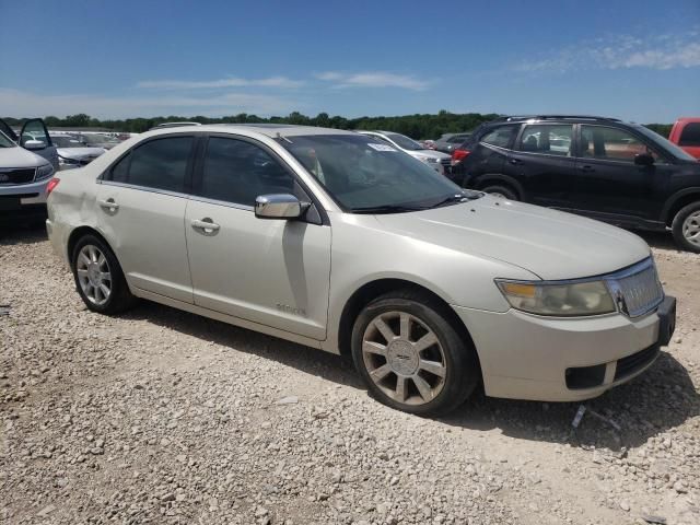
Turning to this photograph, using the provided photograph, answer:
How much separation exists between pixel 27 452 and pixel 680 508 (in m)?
3.08

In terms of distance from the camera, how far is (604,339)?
2.84 metres

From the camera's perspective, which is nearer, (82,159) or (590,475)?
(590,475)

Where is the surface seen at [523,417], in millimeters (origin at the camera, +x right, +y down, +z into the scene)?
(979, 874, 3264)

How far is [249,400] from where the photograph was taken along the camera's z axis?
3432 mm

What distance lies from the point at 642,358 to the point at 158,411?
2.70m

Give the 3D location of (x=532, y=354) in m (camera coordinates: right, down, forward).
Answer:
(0.90, 0.45, 2.84)

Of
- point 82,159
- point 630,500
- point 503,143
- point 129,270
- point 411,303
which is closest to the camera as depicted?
point 630,500

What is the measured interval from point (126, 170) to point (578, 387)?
363 centimetres

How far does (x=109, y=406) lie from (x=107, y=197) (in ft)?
6.08

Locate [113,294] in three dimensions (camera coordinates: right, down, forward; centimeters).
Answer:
(-191, 26, 466)

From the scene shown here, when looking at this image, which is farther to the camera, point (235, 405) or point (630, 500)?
point (235, 405)

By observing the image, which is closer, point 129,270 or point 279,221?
point 279,221

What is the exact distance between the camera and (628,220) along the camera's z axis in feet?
25.7

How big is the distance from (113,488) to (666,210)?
24.5 feet

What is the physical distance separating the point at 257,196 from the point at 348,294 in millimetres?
957

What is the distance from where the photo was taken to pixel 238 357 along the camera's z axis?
405 centimetres

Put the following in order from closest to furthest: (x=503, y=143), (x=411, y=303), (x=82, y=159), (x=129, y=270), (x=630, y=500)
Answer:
(x=630, y=500)
(x=411, y=303)
(x=129, y=270)
(x=503, y=143)
(x=82, y=159)

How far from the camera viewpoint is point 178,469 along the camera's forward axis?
2.77 meters

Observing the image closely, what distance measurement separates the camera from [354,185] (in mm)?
3727

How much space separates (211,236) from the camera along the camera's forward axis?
3861 millimetres

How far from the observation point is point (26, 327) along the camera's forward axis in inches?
180

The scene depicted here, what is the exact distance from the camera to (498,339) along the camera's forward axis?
2.87 metres
